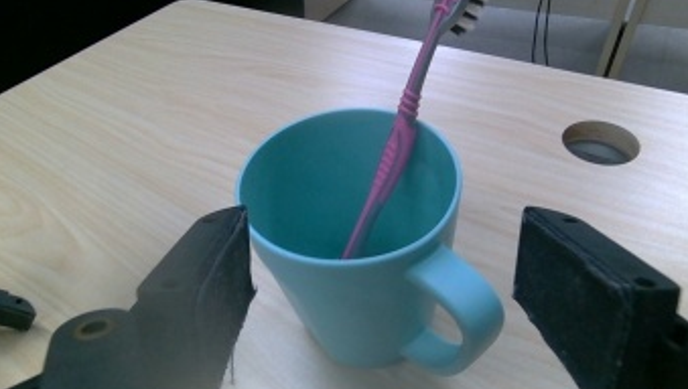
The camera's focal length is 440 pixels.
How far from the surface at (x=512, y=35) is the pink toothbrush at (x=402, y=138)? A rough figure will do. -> 60 inches
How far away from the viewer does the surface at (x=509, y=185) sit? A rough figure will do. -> 12 inches
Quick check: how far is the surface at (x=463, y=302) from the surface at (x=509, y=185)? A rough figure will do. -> 7 inches
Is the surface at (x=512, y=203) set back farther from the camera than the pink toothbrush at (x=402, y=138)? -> Yes
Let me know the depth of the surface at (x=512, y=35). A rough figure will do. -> 60 inches
